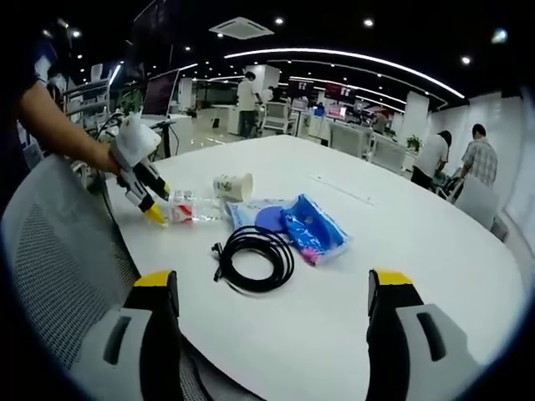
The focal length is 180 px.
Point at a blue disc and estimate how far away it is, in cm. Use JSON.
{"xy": [268, 217], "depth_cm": 37.4}
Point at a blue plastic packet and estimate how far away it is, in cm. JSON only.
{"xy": [313, 231], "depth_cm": 33.0}
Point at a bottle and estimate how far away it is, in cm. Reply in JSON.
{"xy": [186, 206], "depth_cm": 31.1}
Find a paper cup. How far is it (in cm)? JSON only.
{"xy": [232, 187], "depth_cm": 39.9}
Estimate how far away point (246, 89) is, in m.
3.246
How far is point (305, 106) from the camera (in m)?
3.429
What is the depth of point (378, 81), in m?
4.160
